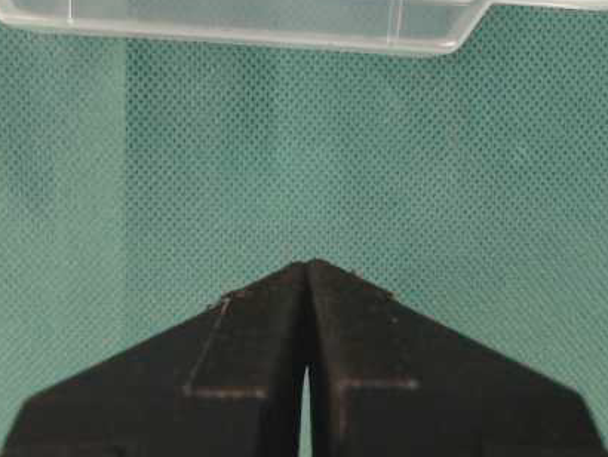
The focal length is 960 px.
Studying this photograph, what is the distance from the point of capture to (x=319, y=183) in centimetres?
19.5

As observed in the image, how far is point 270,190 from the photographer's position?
196mm

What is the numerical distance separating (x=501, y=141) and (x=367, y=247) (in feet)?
0.114

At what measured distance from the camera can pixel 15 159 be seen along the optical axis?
19.4cm

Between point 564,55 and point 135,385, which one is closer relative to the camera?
point 135,385

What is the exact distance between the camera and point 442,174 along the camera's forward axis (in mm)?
195

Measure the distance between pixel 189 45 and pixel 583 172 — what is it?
8.3 cm

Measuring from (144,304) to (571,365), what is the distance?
9.4 centimetres

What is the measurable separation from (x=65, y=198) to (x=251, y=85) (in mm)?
45

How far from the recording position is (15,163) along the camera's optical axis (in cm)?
19.4

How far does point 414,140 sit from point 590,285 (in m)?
0.050

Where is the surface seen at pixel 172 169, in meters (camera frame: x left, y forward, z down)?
(0.026, 0.194, -0.012)

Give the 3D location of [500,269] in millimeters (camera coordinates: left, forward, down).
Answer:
(-41, 201, 9)

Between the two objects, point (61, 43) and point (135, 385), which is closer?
point (135, 385)

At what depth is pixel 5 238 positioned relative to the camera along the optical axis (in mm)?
199

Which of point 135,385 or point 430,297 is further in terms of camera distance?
point 430,297

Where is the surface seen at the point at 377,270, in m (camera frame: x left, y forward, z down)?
(-0.015, 0.201, 0.009)

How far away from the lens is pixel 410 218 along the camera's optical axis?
198 mm

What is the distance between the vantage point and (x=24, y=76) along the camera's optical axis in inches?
7.44

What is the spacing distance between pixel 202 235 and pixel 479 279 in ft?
0.192

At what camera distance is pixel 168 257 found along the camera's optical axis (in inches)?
7.89
